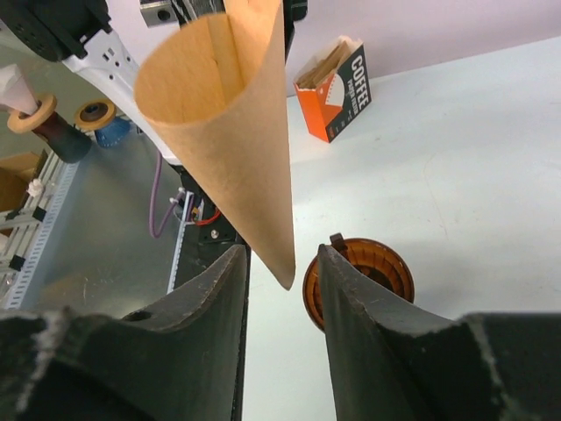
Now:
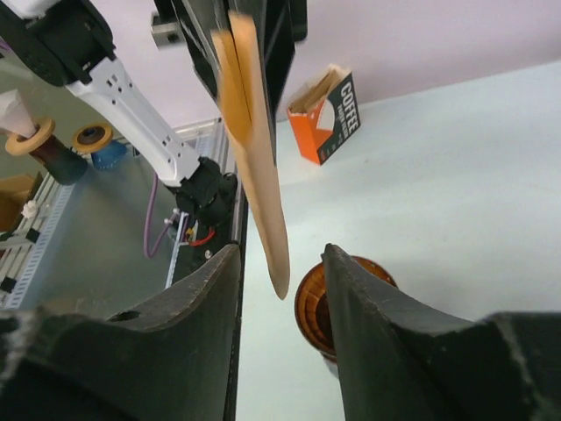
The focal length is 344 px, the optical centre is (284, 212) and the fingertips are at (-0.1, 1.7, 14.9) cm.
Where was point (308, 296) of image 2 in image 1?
[316, 279]
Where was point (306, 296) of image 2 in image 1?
[315, 279]
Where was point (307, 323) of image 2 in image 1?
[315, 306]
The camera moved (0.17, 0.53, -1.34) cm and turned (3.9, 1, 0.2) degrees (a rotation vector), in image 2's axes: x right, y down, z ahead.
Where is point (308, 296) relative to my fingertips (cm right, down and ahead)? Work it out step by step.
Same point in image 1: (316, 279)
Lens distortion: small
With the camera's turn undone = (316, 279) rotated by (-3.9, -1, -0.2) degrees = (311, 303)
Shift in y = 303 - 296 = 7 px, too small to triangulate
Depth ≈ 37.0 cm
Right of the camera = (x - centre x) · depth / focal length = (308 - 284) · 37.0 / 344 = 2.6 cm
Down from the camera = (y - centre y) · depth / focal length = (296 - 212) · 37.0 / 344 = 9.0 cm
Offset = (right, down, depth) - fingertips = (2.6, 9.0, 37.0) - (-0.1, 1.7, 14.9) = (2.7, 7.3, 22.1) cm
Between the fingers? no
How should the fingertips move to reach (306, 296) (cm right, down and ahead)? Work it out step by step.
Same point in image 1: (315, 279)
Lens distortion: small
With the camera's turn undone = (315, 279) rotated by (-3.9, -1, -0.2) degrees = (310, 303)
Shift in y = 303 - 296 = 7 px, too small to triangulate
Depth ≈ 36.9 cm
Right of the camera = (x - centre x) · depth / focal length = (306 - 284) · 36.9 / 344 = 2.4 cm
Down from the camera = (y - centre y) · depth / focal length = (296 - 212) · 36.9 / 344 = 9.0 cm
Offset = (right, down, depth) - fingertips = (2.4, 9.0, 36.9) - (-0.1, 1.7, 14.9) = (2.5, 7.3, 22.0) cm
Between the fingers? no
